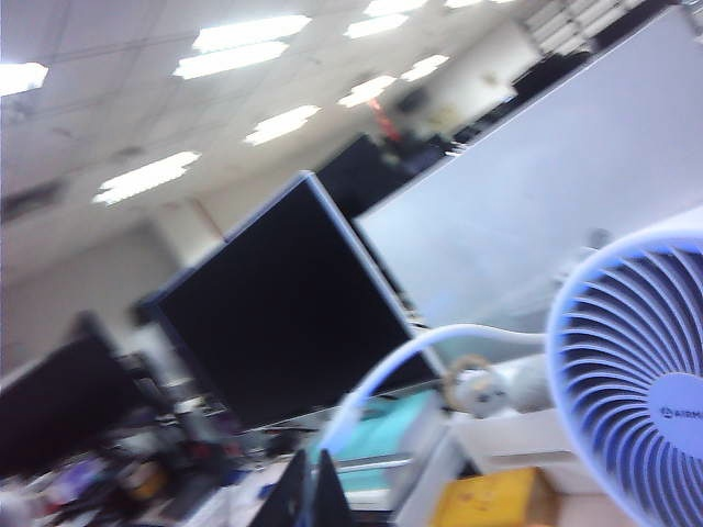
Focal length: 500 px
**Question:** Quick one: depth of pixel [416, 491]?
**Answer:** around 0.711 metres

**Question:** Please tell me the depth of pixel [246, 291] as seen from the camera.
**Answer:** around 0.768 metres

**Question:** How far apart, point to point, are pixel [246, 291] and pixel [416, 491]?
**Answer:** around 0.383 metres

